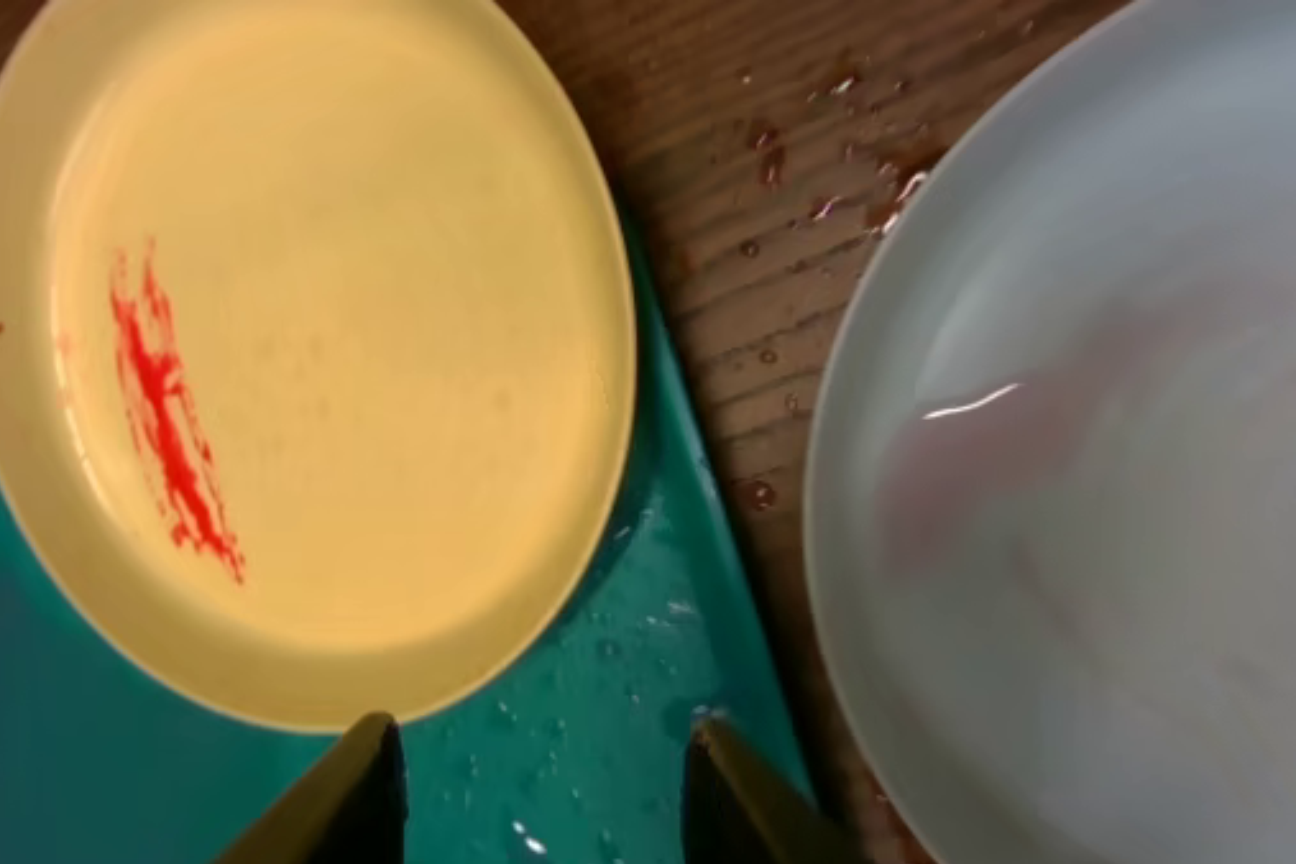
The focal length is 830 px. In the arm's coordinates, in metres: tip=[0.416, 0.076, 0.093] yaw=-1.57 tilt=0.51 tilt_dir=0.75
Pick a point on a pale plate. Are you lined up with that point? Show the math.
Pale plate: pixel (1113, 512)
Where the gripper would land: (692, 591)
Offset right in the picture ≈ 0.076 m
Offset up in the picture ≈ 0.022 m
Picture right, in the arm's axes = (cos(yaw), sin(yaw)) = (cos(-1.57), sin(-1.57)) = (0.001, -1.000)
Picture up, in the arm's axes = (-sin(yaw), cos(yaw)) = (1.000, 0.001)
Move = offset right · picture right + offset up · picture up = 0.076 · (0.001, -1.000) + 0.022 · (1.000, 0.001) = (0.022, -0.076) m
New position = tip + move = (0.416, 0.076) + (0.022, -0.076) = (0.438, 0.000) m
Length of the move = √(0.022² + (-0.076)²) = 0.079 m
Lined up (within 0.02 m)? 0.079 ≥ 0.02, so no
